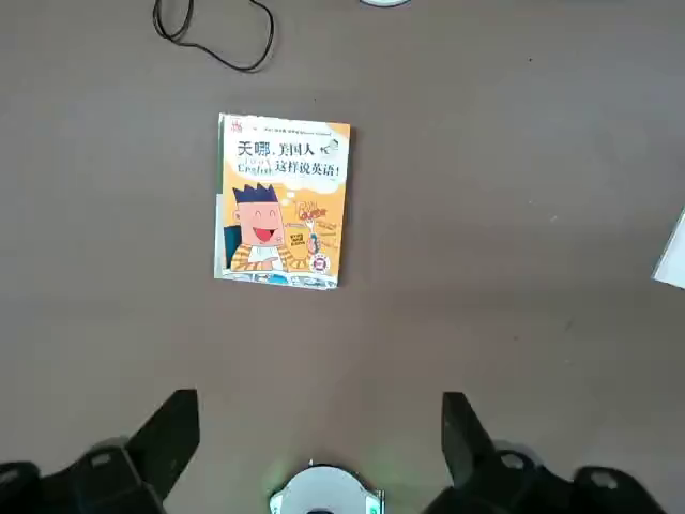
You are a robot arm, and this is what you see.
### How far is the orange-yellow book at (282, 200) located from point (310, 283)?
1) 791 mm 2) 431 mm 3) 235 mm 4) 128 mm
4

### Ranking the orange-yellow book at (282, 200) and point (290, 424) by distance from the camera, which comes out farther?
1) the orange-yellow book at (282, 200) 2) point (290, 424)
2

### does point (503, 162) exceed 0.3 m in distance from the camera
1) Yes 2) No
1

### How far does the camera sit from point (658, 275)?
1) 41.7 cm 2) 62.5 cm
2

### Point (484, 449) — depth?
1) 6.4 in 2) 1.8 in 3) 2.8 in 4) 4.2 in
4

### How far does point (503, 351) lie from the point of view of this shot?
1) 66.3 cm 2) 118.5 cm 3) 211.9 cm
1

